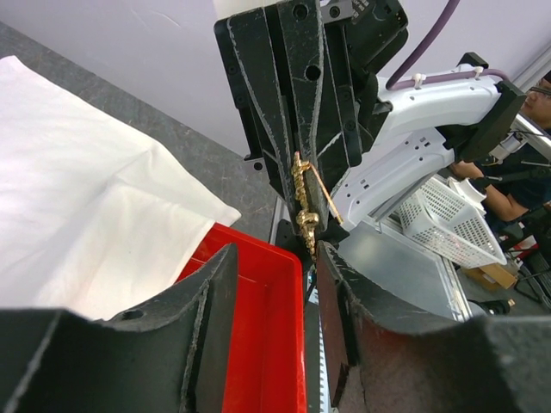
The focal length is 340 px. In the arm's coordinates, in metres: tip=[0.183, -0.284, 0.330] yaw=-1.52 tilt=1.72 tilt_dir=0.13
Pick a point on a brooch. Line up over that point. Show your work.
Brooch: at (304, 202)
Spot straight below the gripper: (276, 250)
Gap right in the image ≈ 0.003 m
Gap up in the image ≈ 0.012 m
Image right, in the arm's axes = (cos(yaw), sin(yaw)) = (cos(-1.52), sin(-1.52)) = (0.051, -0.999)
Image up, in the arm's axes = (-sin(yaw), cos(yaw)) = (0.999, 0.051)
Move = gap right × image right + gap up × image up = 0.003 × (0.051, -0.999) + 0.012 × (0.999, 0.051) = (0.012, -0.002) m
Target = tip + move = (0.183, -0.284) + (0.012, -0.002) = (0.195, -0.286) m
Distance to move = √(0.012² + (-0.002)²) = 0.012 m
Lined up to begin with (within 0.02 m)? 0.012 < 0.02, so yes
